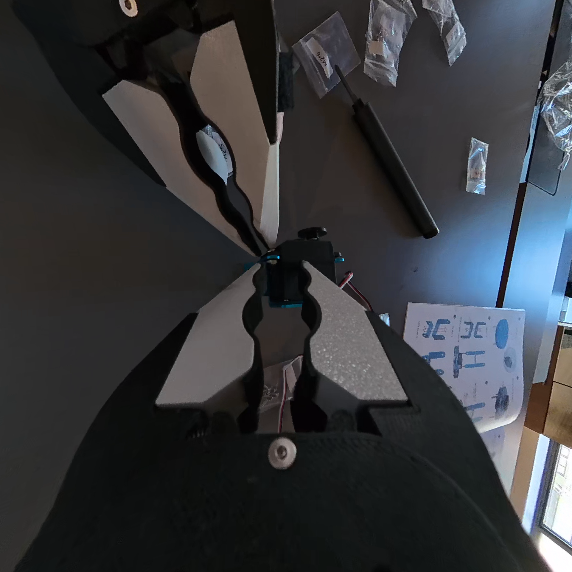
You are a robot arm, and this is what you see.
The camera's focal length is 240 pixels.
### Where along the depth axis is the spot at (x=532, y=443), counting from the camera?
That's 2.241 meters.

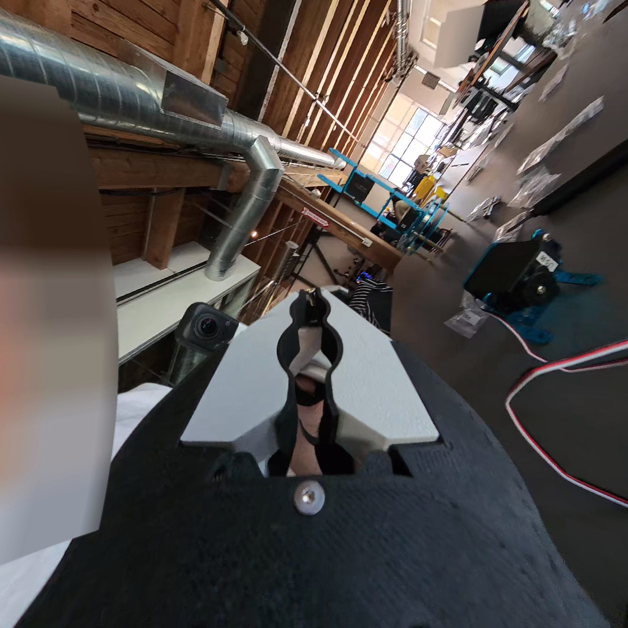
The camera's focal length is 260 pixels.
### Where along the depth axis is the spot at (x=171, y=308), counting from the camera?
That's 3.040 meters.

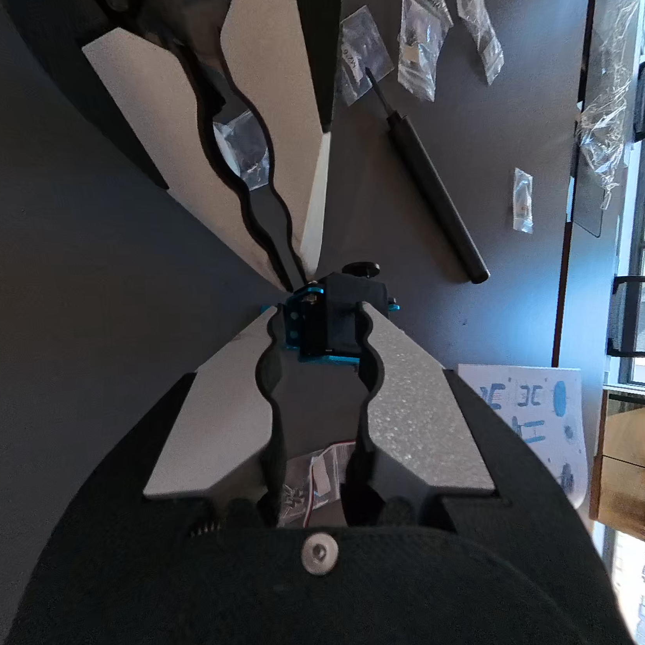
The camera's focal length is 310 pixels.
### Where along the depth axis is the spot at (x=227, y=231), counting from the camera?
That's 0.127 meters.

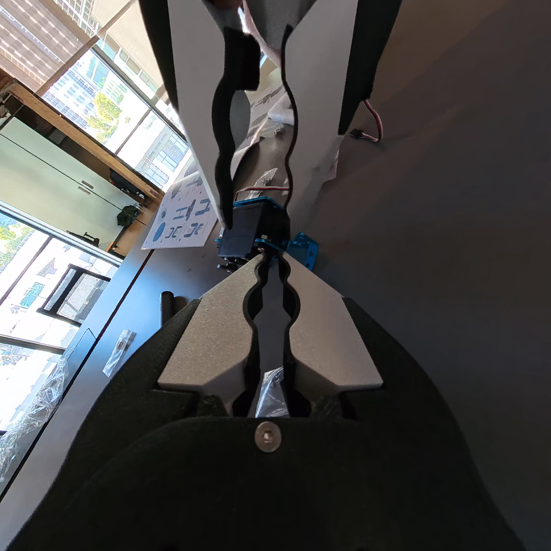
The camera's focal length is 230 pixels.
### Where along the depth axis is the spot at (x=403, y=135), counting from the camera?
That's 0.191 meters.

